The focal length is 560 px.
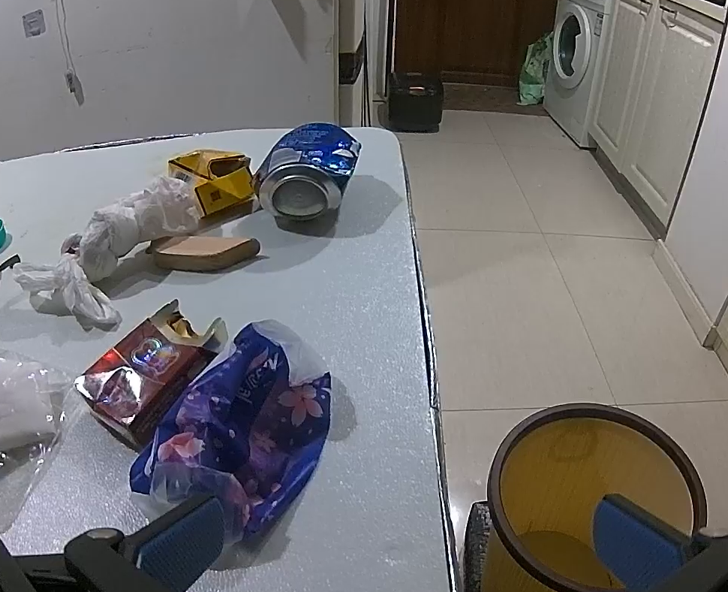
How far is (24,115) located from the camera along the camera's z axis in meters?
1.11

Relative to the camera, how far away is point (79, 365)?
1.133 ft

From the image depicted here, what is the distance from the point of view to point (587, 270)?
1710mm

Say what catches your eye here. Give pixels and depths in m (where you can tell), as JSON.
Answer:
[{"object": "red foil box", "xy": [139, 373], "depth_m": 0.303}, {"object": "blue can", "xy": [308, 173], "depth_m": 0.436}, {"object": "blue flowered wrapper", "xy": [245, 430], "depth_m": 0.275}, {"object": "crumpled white bag", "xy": [124, 230], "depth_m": 0.402}, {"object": "yellow carton", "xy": [210, 181], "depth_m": 0.476}, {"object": "yellow bin", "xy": [585, 508]}]

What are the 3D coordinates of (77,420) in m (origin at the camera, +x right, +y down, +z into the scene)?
(-0.178, 0.071, 0.308)

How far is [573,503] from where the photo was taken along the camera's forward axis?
27.52 inches

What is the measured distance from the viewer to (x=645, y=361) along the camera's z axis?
139.2 cm

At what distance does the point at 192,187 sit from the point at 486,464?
3.039ft

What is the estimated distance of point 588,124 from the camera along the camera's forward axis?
238.6cm

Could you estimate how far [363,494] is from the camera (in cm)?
26.9

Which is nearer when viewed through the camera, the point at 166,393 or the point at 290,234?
the point at 166,393

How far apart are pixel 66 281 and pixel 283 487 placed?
0.788 feet

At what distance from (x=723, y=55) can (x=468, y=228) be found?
103.6 cm

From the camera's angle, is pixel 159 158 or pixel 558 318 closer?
pixel 159 158

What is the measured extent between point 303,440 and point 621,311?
149.9cm

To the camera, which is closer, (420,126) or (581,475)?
(581,475)

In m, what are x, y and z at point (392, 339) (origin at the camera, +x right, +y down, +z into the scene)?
(0.018, 0.028, 0.360)

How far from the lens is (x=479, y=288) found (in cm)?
162.9
